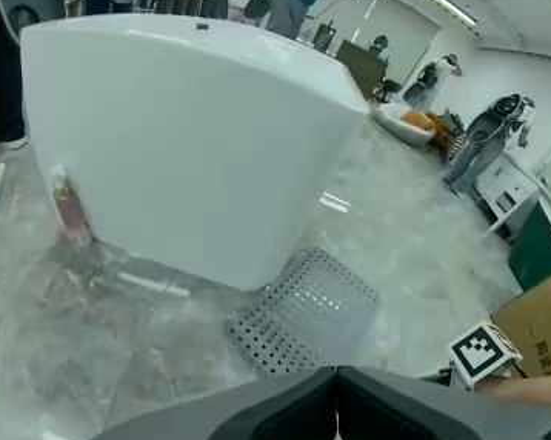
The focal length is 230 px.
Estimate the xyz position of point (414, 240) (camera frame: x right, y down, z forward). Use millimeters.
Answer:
(827, 108, 1219)

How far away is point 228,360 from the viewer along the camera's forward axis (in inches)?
21.14

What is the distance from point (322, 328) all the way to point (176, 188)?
1.843ft

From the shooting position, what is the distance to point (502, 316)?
0.871 meters

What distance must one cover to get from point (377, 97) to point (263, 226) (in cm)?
638.0

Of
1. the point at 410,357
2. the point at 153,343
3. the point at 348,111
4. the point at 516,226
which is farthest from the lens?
the point at 516,226

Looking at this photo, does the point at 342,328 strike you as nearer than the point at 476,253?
Yes

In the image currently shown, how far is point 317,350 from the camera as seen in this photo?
605mm

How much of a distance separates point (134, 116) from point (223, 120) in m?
0.176

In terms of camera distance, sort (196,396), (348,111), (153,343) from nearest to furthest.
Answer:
(348,111), (196,396), (153,343)

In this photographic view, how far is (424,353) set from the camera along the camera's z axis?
2.218 feet

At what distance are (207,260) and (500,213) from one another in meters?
3.248

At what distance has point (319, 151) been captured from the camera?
0.396 m

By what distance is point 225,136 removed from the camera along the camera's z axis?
39.9cm

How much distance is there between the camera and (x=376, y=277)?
90.1cm

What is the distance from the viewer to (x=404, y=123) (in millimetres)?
3001

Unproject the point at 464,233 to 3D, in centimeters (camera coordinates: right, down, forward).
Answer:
(165.4, 6.9, 162.8)

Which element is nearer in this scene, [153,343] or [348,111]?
[348,111]

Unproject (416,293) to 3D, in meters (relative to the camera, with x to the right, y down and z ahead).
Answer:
(0.647, 0.333, 0.905)

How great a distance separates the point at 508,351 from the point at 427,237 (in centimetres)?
135.1

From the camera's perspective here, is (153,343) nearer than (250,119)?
No

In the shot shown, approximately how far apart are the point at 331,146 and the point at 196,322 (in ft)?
1.787

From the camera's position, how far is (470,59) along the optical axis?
157.28 inches
